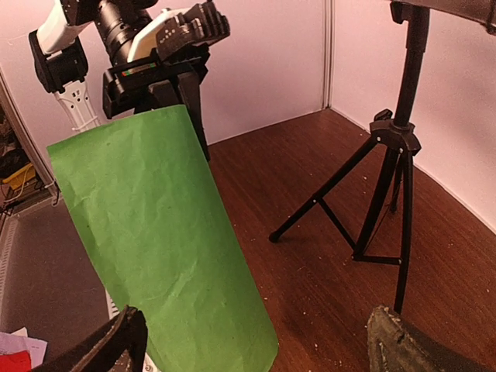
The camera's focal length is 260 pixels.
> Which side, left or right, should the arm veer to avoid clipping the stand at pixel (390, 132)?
left
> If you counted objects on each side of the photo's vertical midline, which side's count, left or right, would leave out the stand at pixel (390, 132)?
left
